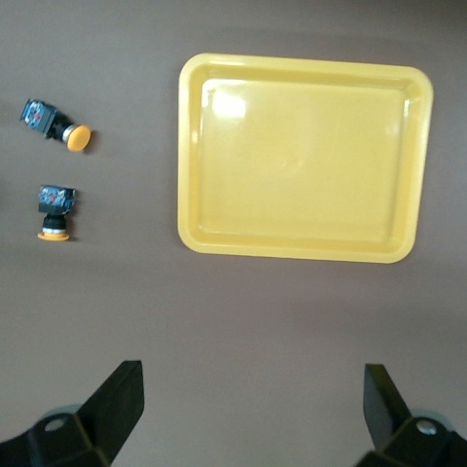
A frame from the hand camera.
Across, is the yellow tray bigger than 44 cm?
Answer:
no
